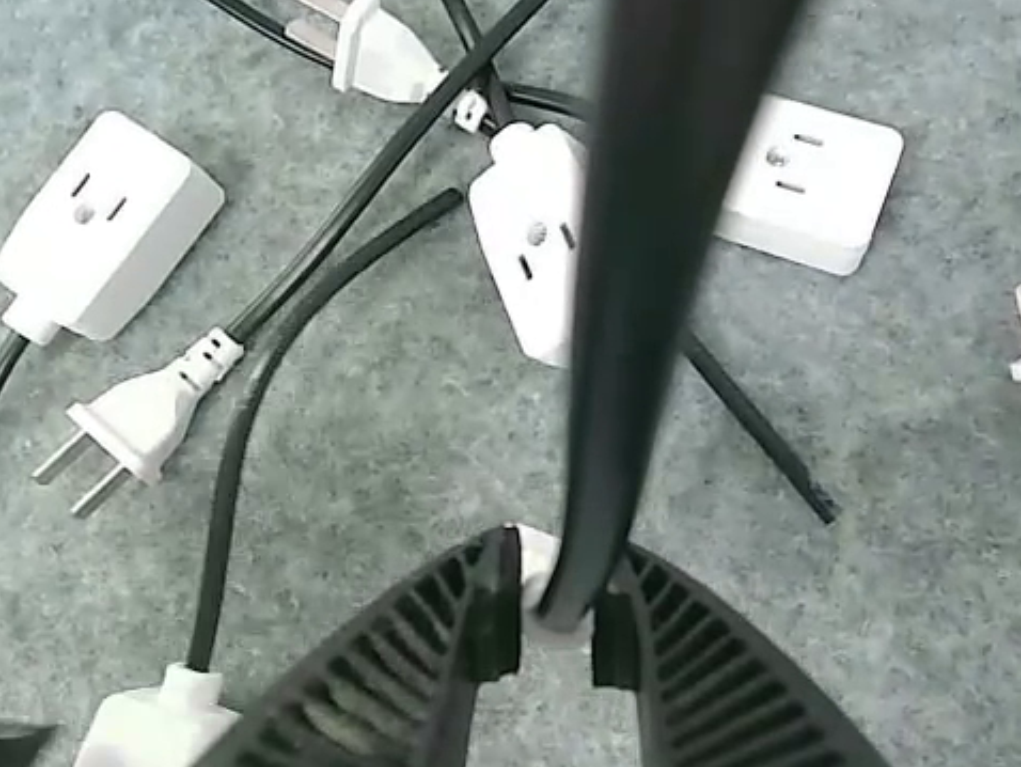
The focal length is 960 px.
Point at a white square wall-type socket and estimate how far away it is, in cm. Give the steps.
Pixel: (819, 167)
Endpoints: (786, 257), (833, 115)
Span in pixels = √((833 − 786)² + (257 − 115)²) = 150 px
Actual span ≈ 3.2 cm
Depth = focal length × actual span ÷ span in pixels = 960 × 3.2 ÷ 150 = 20.5 cm
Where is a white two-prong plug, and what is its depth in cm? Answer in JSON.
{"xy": [139, 417], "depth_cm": 22.5}
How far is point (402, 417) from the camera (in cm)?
22.9
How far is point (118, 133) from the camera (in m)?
0.232
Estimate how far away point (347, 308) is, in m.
0.237
